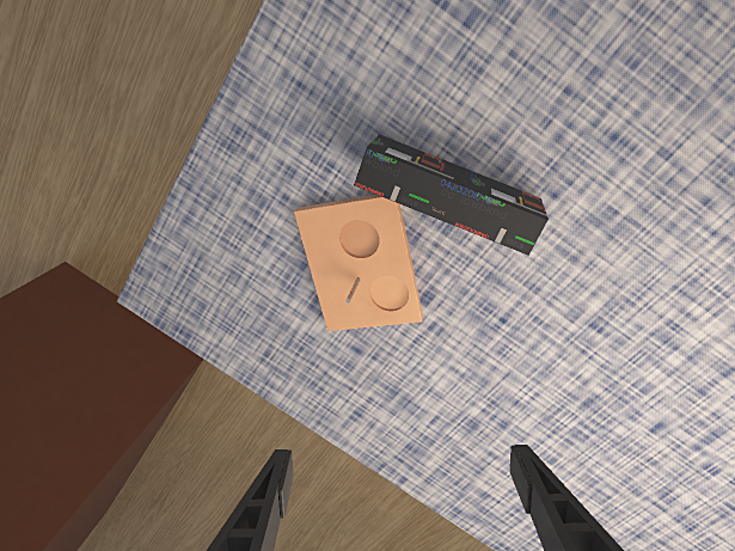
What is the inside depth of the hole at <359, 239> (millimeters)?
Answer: about 6 millimeters
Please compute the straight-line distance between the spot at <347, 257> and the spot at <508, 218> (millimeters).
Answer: about 165 millimeters
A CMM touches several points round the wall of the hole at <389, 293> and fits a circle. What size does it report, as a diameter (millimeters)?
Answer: about 39 millimeters
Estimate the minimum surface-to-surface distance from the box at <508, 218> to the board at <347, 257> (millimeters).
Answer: about 9 millimeters
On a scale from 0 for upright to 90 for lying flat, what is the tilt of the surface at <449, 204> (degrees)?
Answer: about 90 degrees
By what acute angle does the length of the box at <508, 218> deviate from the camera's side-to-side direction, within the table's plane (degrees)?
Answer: about 19 degrees
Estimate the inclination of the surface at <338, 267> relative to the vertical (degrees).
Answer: about 90 degrees
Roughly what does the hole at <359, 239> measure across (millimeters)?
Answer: about 39 millimeters
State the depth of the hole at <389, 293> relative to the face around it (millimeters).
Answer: about 4 millimeters
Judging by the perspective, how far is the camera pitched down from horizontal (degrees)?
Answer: about 63 degrees
